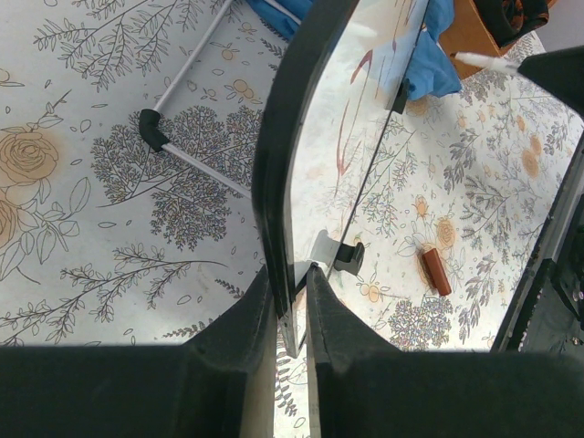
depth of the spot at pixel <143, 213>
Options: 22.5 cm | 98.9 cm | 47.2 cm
22.5 cm
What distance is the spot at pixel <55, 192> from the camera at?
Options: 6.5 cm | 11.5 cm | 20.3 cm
20.3 cm
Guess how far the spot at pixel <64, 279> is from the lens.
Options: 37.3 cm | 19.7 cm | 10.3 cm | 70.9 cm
19.7 cm
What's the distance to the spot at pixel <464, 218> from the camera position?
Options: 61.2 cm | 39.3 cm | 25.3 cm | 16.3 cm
39.3 cm
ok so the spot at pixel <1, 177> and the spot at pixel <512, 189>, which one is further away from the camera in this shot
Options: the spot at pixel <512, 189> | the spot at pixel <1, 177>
the spot at pixel <512, 189>
